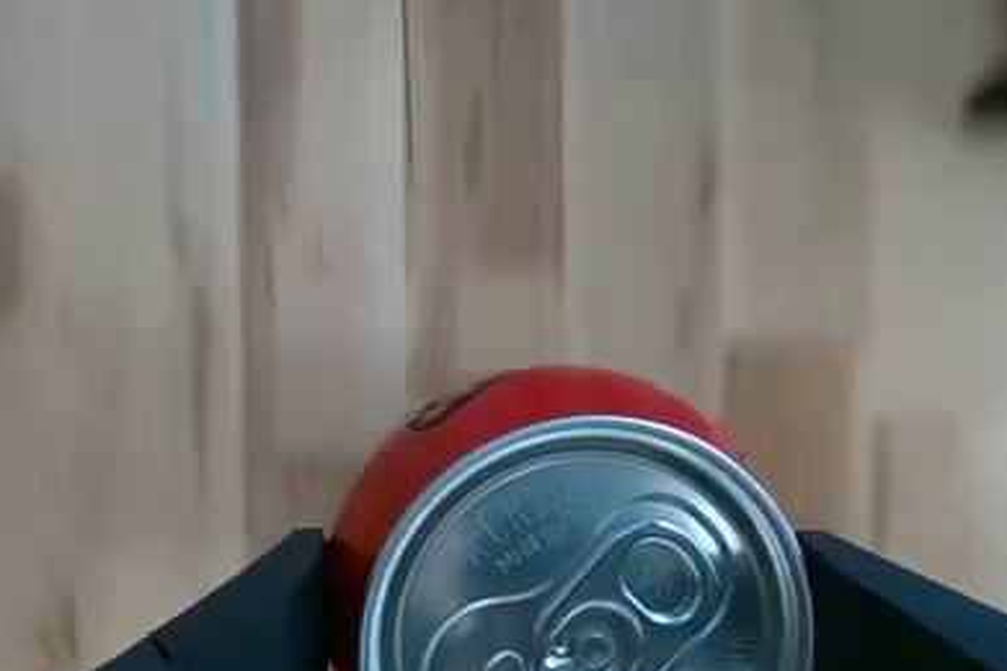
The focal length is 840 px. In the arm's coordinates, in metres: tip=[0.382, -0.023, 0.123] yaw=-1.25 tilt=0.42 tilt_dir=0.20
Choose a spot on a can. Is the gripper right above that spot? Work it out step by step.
Can: at (571, 589)
Going straight down, the gripper lands at: (586, 566)
Gap right in the image ≈ -0.004 m
Gap up in the image ≈ -0.001 m
Image right, in the arm's axes = (cos(yaw), sin(yaw)) = (cos(-1.25), sin(-1.25)) = (0.315, -0.949)
Image up, in the arm's axes = (-sin(yaw), cos(yaw)) = (0.949, 0.315)
Move = gap right × image right + gap up × image up = -0.004 × (0.315, -0.949) + (-0.001) × (0.949, 0.315) = (-0.002, 0.003) m
New position = tip + move = (0.382, -0.023) + (-0.002, 0.003) = (0.380, -0.020) m
Distance to move = √((-0.002)² + 0.003²) = 0.004 m
Lined up (within 0.02 m)? 0.004 < 0.02, so yes
